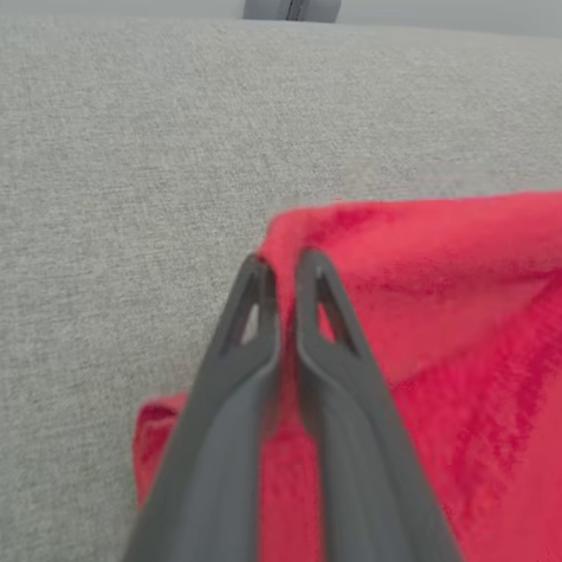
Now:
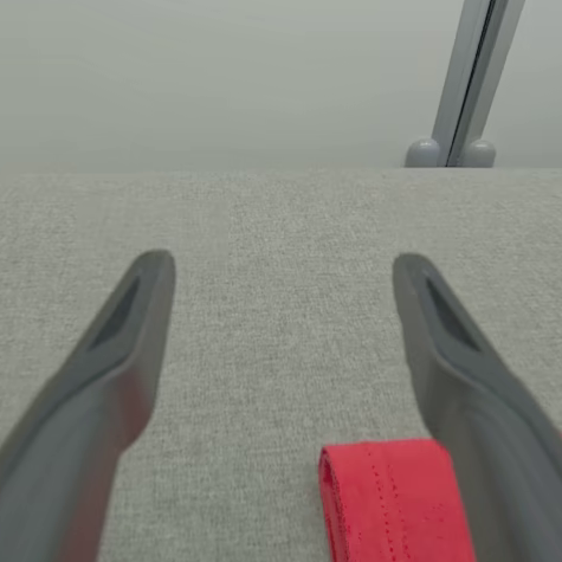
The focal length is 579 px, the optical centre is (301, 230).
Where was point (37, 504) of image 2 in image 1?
on the gripper
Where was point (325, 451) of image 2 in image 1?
[145, 421]
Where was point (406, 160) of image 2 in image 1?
[245, 4]
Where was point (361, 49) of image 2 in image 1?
out of view
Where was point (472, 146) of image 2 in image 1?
out of view
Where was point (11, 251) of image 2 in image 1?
out of view
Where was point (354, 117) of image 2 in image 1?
out of view
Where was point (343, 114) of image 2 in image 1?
out of view
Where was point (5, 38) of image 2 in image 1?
out of view
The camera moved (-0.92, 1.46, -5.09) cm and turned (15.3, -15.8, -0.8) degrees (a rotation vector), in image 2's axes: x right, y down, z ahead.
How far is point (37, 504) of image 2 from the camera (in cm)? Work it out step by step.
Same point in image 1: it moves with the camera, so can't triangulate
Depth by eye ≈ 6.2 cm
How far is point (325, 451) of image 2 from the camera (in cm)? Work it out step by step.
Same point in image 1: (145, 421)
Lens distortion: small
With the camera's turn undone = (145, 421) rotated by (-15.3, 15.8, 0.8) degrees = (296, 601)
Disparity in y = 601 - 451 = 150 px
Pixels from centre = 601 - 230 = 371 px
Depth = (focal length * move down - pixels from centre * move ahead) / disparity = (579 * 1.46 - 371 * (-5.09)) / 150 = (845.34 - (-1888.39)) / 150 = 2733.73 / 150 = 18.2 cm
